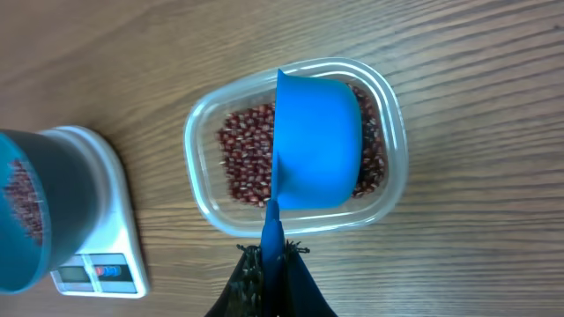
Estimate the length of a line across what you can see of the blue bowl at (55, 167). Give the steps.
True size ≈ 13.0 cm
Edge pixels: (48, 138), (48, 272)
Size in pixels = 272 - 138 = 134 px
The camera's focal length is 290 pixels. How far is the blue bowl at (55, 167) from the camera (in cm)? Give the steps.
Depth = focal length * true size / size in pixels = 290 * 13.0 / 134 = 28.1 cm
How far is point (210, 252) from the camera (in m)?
0.320
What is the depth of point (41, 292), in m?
0.432
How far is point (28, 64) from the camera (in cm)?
38.7
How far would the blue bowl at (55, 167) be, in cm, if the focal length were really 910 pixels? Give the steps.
Depth = focal length * true size / size in pixels = 910 * 13.0 / 134 = 88.3 cm
